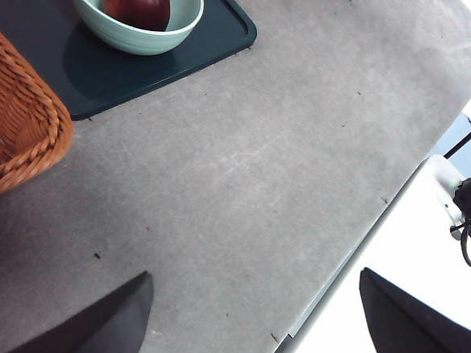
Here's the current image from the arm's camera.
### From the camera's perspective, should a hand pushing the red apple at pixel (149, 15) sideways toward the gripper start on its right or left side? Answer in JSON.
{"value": "left"}

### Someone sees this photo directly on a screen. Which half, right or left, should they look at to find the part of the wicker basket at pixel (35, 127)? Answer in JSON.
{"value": "left"}

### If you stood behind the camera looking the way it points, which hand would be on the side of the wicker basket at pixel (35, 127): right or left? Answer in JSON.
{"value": "left"}

